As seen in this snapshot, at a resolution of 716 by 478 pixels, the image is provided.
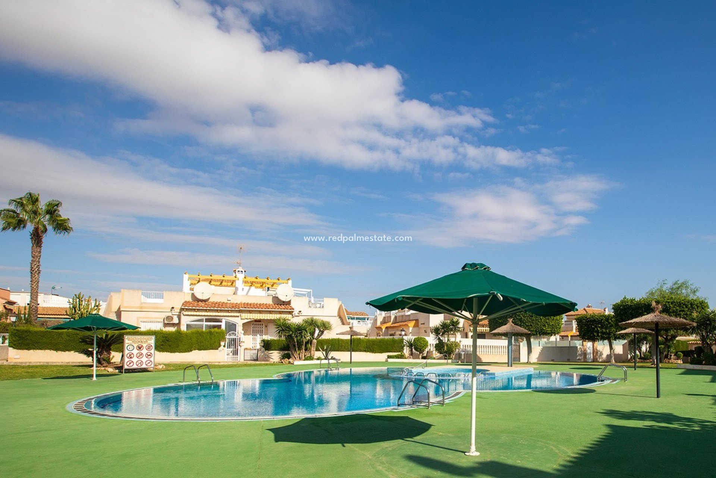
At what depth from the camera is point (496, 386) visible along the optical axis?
18688mm

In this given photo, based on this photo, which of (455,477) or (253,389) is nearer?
(455,477)

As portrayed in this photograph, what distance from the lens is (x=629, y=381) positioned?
18.5 m

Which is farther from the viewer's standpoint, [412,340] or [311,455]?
[412,340]

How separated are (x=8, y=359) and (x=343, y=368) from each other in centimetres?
1849

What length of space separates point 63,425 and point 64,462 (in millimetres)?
3394

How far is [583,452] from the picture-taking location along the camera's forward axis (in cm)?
711

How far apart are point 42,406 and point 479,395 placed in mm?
11465

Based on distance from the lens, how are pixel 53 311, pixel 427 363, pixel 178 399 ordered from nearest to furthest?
pixel 178 399 < pixel 427 363 < pixel 53 311

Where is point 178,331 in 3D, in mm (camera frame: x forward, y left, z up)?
(31484, 11374, -5835)

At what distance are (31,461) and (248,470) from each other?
3.18m

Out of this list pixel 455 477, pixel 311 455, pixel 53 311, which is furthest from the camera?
pixel 53 311

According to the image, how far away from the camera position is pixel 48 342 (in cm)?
2850

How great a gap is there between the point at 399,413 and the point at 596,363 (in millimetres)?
29354

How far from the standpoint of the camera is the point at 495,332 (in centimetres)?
2917

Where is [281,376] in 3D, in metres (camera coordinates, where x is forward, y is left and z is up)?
(22.42, 3.46, -6.23)

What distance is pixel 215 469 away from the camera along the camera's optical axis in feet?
20.8

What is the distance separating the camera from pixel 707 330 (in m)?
28.9

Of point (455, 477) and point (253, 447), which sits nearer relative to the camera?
point (455, 477)

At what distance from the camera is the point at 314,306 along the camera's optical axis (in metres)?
44.8

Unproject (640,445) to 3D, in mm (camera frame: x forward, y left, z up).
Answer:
(7512, -4278, -3126)

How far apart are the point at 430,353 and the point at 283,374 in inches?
681

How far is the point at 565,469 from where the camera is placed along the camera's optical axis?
20.4ft
